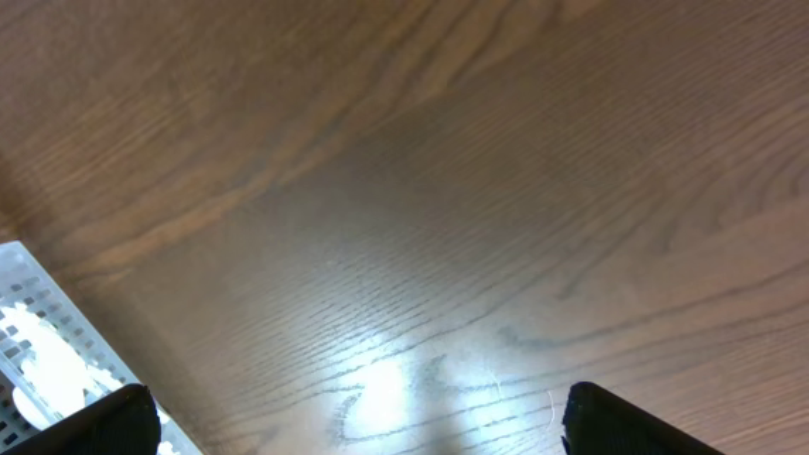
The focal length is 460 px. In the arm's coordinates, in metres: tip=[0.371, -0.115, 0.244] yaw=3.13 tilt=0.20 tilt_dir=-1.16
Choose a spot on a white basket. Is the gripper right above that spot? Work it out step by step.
White basket: at (6, 348)
Going straight down, the gripper lands at: (383, 215)
Offset right in the picture ≈ -0.254 m
Offset up in the picture ≈ -0.083 m
Picture right, in the arm's axes = (cos(yaw), sin(yaw)) = (cos(3.13), sin(3.13)) = (-1.000, 0.012)
Picture up, in the arm's axes = (-sin(yaw), cos(yaw)) = (-0.012, -1.000)
Move = offset right · picture right + offset up · picture up = -0.254 · (-1.000, 0.012) + (-0.083) · (-0.012, -1.000) = (0.255, 0.080) m
New position = tip + move = (0.371, -0.115) + (0.255, 0.080) = (0.626, -0.035) m
Length of the move = √(0.255² + 0.080²) = 0.267 m
Lined up (within 0.02 m)? 0.267 ≥ 0.02, so no
